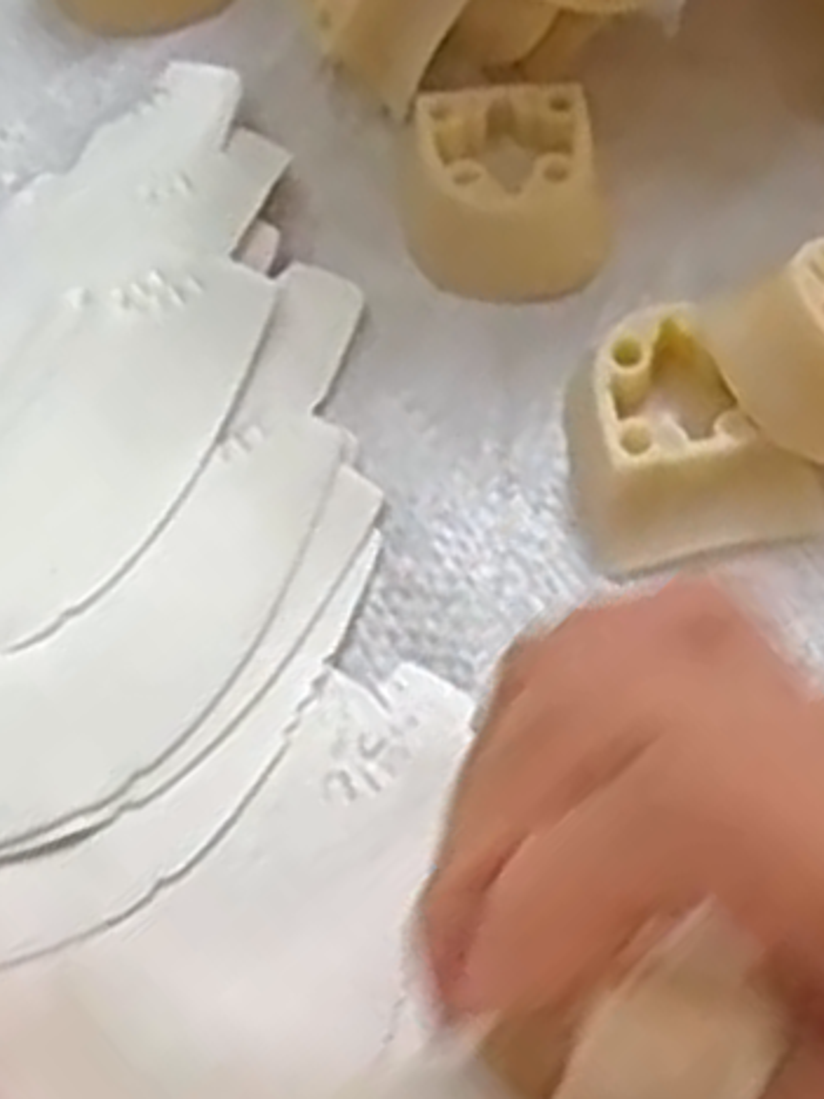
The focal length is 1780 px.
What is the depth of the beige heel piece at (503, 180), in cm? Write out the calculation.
Opposite edges: (503, 84), (503, 302)
Actual span ≈ 3.9 cm
Apparent span = 302 − 84 = 218 px
Depth = focal length × actual span ÷ apparent span = 1780 × 3.9 ÷ 218 = 31.8 cm
